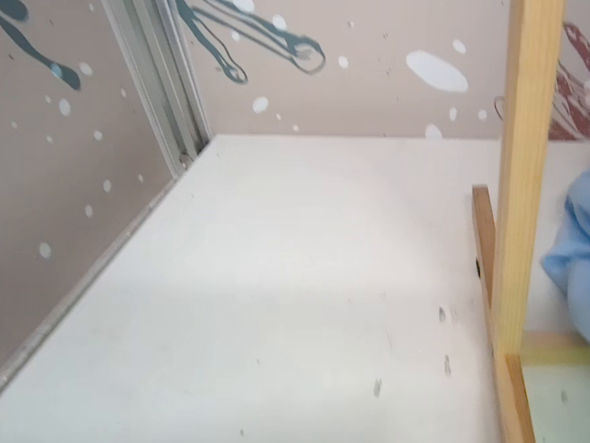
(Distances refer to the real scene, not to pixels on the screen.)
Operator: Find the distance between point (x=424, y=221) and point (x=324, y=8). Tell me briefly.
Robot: approx 22.9 centimeters
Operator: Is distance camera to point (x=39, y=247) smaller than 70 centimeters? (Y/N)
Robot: Y
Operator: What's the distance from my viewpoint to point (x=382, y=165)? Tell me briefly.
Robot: Approximately 40.7 centimeters.
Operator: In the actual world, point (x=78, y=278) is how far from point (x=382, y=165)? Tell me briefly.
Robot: About 26.6 centimeters.
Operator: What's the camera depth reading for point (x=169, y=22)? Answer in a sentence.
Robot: It's roughly 49.2 centimeters from the lens.
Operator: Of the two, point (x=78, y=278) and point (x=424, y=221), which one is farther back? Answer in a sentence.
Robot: Point (x=78, y=278) is the more distant one.
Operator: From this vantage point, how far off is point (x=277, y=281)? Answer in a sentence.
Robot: Point (x=277, y=281) sits about 31.8 centimeters away.
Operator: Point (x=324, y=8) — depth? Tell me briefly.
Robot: Depth: 44.6 centimeters.
